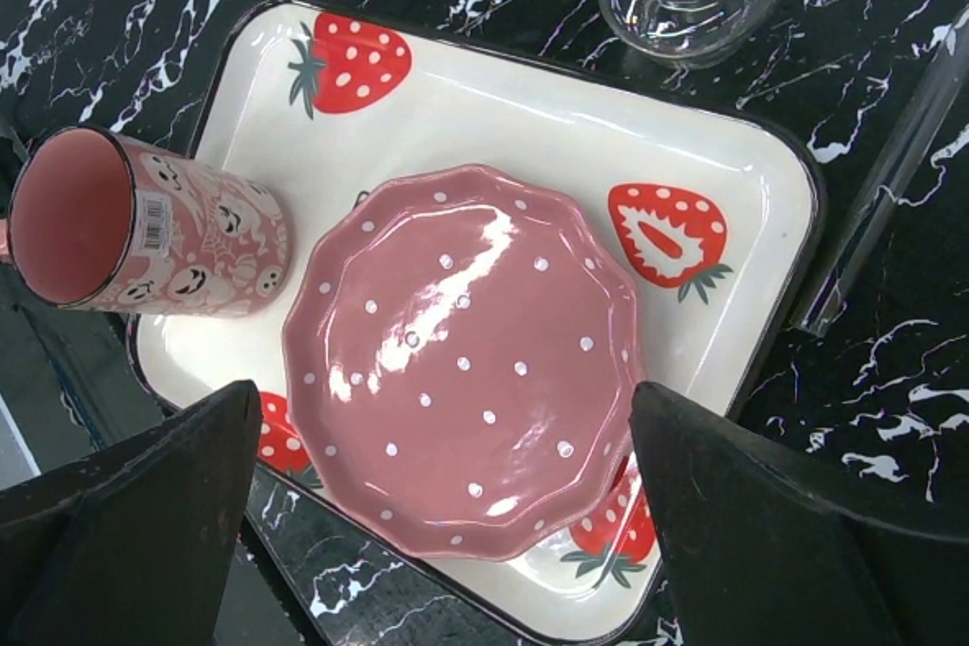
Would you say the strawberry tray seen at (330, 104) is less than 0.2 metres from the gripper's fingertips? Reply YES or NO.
NO

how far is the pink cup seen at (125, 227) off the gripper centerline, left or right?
14 centimetres to the left

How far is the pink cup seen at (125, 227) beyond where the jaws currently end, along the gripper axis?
13 centimetres

